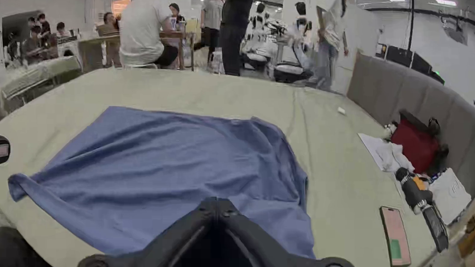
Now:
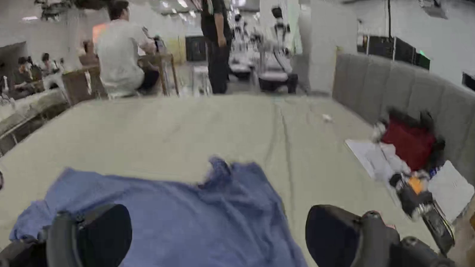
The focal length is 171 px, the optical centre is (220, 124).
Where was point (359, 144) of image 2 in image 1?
[370, 138]
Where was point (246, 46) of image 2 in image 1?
[265, 36]
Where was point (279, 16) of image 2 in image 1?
[303, 12]
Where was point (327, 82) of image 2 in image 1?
[343, 84]
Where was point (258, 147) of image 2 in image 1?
[279, 124]
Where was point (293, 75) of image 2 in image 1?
[310, 71]
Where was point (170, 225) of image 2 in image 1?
[196, 180]
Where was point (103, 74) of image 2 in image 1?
[123, 44]
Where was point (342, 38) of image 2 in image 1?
[361, 43]
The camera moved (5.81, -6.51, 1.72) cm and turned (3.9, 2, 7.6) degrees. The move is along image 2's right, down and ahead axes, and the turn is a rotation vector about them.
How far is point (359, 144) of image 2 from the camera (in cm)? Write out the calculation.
Match in image 1: (370, 138)
Lens distortion: too large to triangulate
Depth by eye ≈ 53.3 cm
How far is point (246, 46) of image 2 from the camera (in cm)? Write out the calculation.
Match in image 1: (265, 36)
Lens distortion: too large to triangulate
Depth by eye ≈ 363.8 cm
